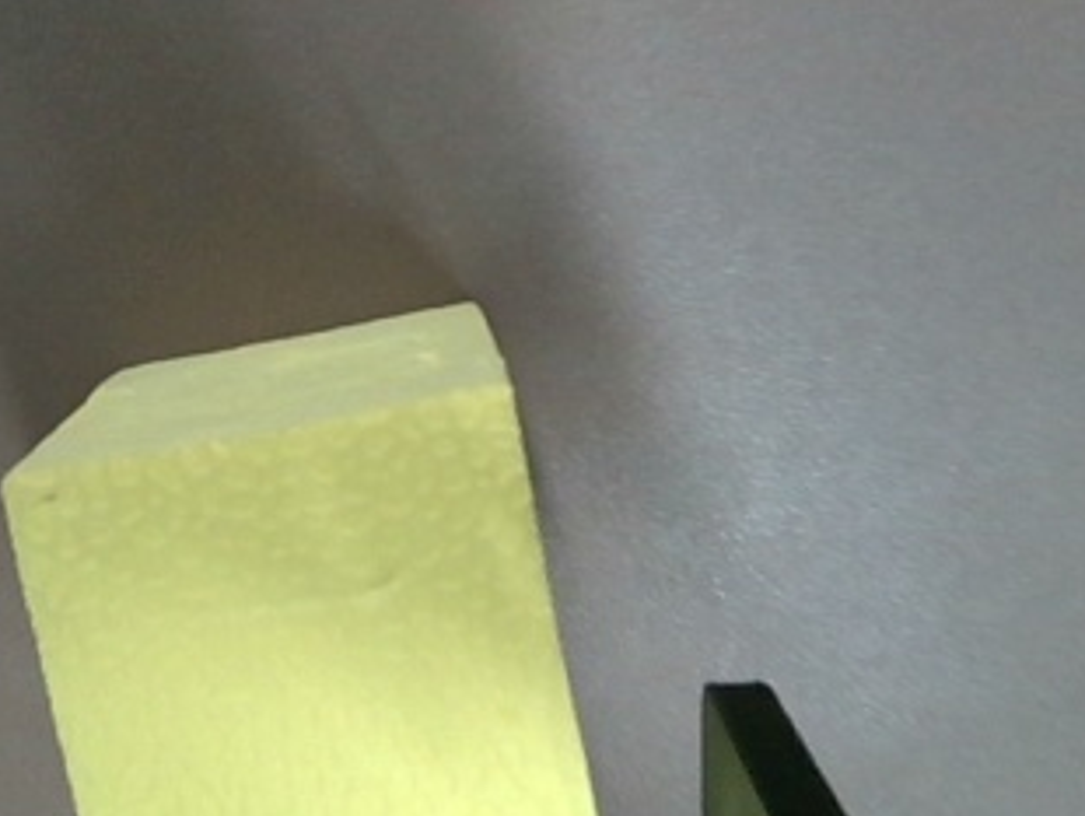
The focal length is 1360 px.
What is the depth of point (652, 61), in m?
0.21
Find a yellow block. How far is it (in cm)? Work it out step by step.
Location: (274, 541)
Edges: (49, 685), (543, 587)
Apparent size = sqrt((543 - 49)^2 + (685 - 587)^2) = 504 px
Real size ≈ 5.5 cm
Distance from the camera = focal length * real size / apparent size = 1360 * 5.5 / 504 = 14.8 cm
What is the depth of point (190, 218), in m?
0.21
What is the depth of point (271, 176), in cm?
20.9
